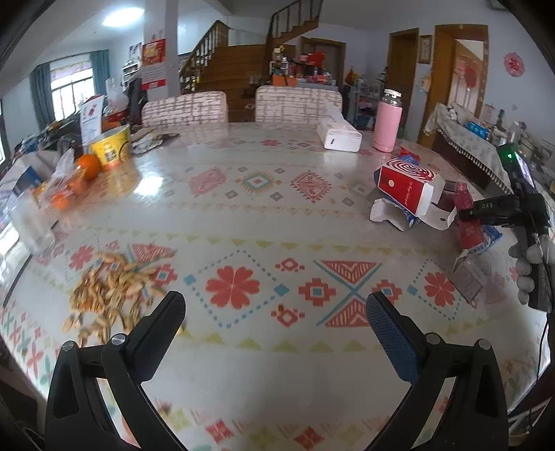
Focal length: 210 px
> What depth would a depth sensor at the camera report for the worktop at x=242, y=215? Use a full sentence.
The camera sees the worktop at x=242, y=215 at a depth of 11.5 in.
> Please identify which of the surface at x=443, y=270 and the surface at x=229, y=332 is nearest the camera. Use a full sentence.
Checking the surface at x=443, y=270 against the surface at x=229, y=332, the one with less depth is the surface at x=229, y=332.
> What distance is the surface at x=416, y=135 from the camera at? Use a full sentence.
In camera coordinates, the surface at x=416, y=135 has a depth of 89.6 in.
> Estimate, in the real 3D scene, the distance from the worktop at x=242, y=215 to the surface at x=174, y=91. Use a full sentence.
The estimated distance from the surface at x=174, y=91 to the worktop at x=242, y=215 is 114.5 in.
> Give me the range from the camera to the surface at x=402, y=115. Use a full sentence.
From the lens, the surface at x=402, y=115 is about 105.1 in away.
> Estimate how far from the lens the surface at x=174, y=91 is. Use a full sentence.
The surface at x=174, y=91 lies at roughly 84.4 in from the camera.
